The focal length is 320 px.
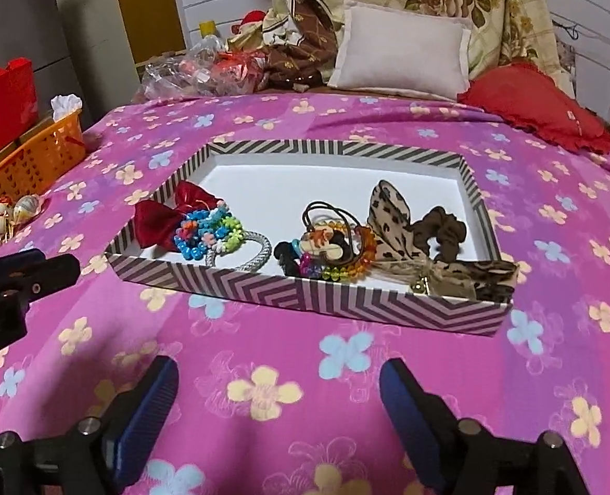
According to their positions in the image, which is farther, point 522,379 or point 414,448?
point 522,379

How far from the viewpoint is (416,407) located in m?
0.084

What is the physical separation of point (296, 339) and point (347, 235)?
4.22 inches

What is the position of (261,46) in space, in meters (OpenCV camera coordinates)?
(-0.131, -0.696, 0.927)

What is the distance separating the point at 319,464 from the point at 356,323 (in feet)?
0.333

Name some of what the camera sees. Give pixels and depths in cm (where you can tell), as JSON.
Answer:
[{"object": "orange basket", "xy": [30, 163], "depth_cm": 45.1}, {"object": "red velvet bow", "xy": [158, 225], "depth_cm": 28.0}, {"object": "colourful bead bracelet", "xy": [207, 231]}, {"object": "leopard bow", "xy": [390, 223], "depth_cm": 24.2}, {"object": "brown scrunchie", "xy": [444, 231], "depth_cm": 24.5}, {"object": "silver ring bracelet", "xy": [246, 246]}]

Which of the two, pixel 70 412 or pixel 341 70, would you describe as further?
pixel 341 70

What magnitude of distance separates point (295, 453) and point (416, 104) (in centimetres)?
60.1

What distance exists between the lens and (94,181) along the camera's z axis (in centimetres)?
43.5

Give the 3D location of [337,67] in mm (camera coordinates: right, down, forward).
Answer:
(108, -544, 850)

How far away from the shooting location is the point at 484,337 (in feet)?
0.648

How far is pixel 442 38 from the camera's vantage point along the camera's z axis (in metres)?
0.751

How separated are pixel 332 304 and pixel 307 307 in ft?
0.064

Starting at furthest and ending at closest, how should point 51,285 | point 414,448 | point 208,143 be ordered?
point 208,143, point 51,285, point 414,448

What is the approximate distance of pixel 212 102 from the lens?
742mm

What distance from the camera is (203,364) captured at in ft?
0.653

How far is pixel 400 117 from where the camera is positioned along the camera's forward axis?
1.681ft

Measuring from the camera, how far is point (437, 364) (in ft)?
0.613
